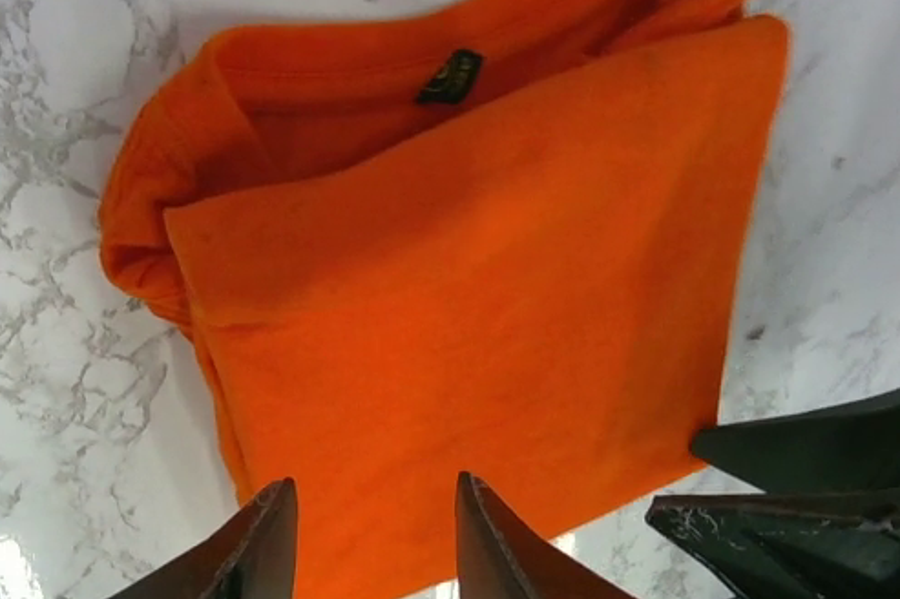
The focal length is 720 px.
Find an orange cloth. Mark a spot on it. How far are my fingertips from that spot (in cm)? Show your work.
Where the fingertips would meet: at (372, 492), depth ≈ 14.9 cm
Orange cloth: at (429, 291), depth ≈ 21.8 cm
Ahead = object depth - fingertip depth = 21.8 - 14.9 = 6.9 cm
Right of the fingertips ≈ 1.7 cm
Down from the fingertips ≈ -5.3 cm
Straight-line distance = √(ahead² + right² + down²) = √(6.9² + 1.7² + (-5.3)²) = 8.9 cm
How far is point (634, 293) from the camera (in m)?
0.262
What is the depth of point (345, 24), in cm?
20.2
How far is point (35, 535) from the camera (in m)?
0.255
